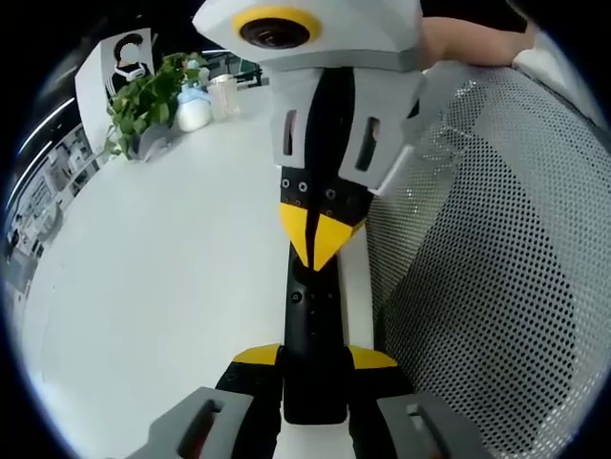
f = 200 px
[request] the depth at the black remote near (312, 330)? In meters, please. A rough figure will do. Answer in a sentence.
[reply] Measured from the camera, the black remote near (312, 330) is 0.12 m away.
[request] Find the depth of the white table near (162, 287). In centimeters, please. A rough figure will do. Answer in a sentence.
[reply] Seen from the camera, the white table near (162, 287) lies at a depth of 17 cm.
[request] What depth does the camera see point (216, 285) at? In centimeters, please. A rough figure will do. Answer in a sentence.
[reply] Point (216, 285) is at a depth of 17 cm.
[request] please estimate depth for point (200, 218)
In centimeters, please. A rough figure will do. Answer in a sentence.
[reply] The range from the camera to point (200, 218) is 23 cm.
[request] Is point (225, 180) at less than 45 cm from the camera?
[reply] Yes.
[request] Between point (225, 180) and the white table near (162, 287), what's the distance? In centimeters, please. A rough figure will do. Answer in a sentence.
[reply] Between point (225, 180) and the white table near (162, 287), the distance is 18 cm.
